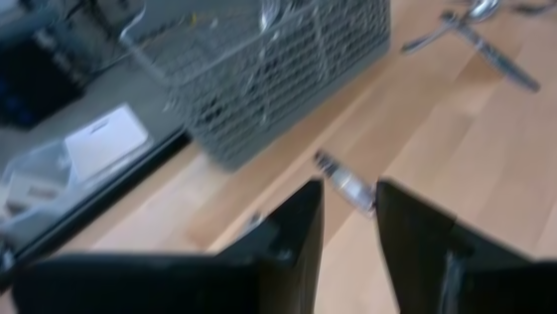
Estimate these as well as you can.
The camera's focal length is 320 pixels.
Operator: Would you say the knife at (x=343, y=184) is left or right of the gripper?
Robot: Right
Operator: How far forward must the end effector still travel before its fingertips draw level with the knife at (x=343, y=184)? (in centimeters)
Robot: Around 20.3 centimeters
